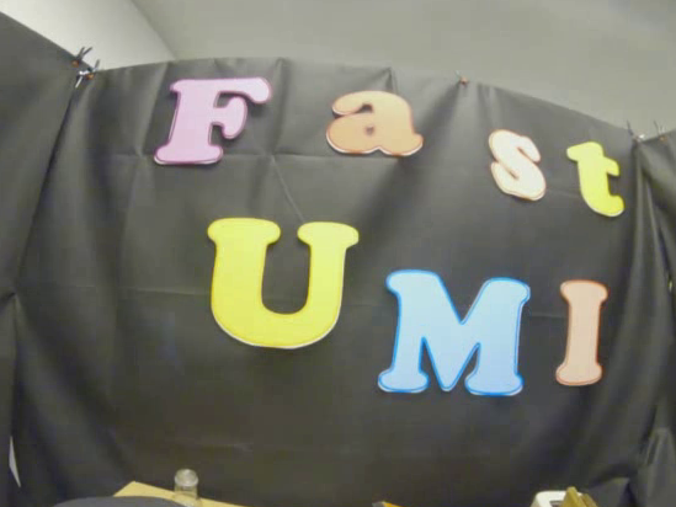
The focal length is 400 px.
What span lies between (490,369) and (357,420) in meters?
0.37

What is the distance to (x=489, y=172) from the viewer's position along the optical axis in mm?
1014

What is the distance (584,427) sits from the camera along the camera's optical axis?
88.7cm

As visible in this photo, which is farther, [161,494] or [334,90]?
[334,90]

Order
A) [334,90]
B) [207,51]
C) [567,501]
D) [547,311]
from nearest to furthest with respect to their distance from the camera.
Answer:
[567,501] → [547,311] → [334,90] → [207,51]

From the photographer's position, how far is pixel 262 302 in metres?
0.90

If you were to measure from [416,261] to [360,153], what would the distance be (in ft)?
1.14

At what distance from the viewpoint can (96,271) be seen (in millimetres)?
874

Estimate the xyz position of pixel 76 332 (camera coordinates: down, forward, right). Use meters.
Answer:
(0.205, 0.820, -0.662)

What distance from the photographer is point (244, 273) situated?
2.968 feet

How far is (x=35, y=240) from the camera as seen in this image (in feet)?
2.83

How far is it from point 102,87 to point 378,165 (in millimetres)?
932

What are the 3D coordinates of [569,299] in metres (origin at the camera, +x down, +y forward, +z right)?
(0.108, 0.956, 0.651)

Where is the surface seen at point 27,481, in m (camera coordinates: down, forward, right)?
(0.693, 0.658, -0.866)

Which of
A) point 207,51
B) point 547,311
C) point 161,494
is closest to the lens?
point 161,494

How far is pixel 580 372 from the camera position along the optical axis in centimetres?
91.9

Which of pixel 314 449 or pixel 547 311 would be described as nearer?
pixel 314 449

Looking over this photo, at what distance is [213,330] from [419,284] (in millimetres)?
508

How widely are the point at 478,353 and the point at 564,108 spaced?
98.6cm

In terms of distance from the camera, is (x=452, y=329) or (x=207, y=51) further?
(x=207, y=51)

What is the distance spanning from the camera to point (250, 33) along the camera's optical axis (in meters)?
2.44

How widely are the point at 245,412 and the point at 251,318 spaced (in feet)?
0.86

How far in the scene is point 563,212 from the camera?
3.320 feet
